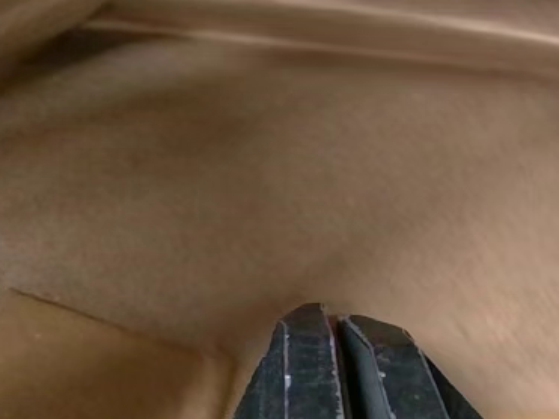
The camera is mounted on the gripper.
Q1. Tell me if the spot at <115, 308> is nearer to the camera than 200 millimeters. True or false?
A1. True

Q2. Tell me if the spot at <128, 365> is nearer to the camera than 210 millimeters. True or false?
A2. True

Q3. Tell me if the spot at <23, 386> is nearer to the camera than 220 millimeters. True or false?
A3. True

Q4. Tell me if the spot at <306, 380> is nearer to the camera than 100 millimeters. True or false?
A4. True

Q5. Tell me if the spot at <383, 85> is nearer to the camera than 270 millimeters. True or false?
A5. True

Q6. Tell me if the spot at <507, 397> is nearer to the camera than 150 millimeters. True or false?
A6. True

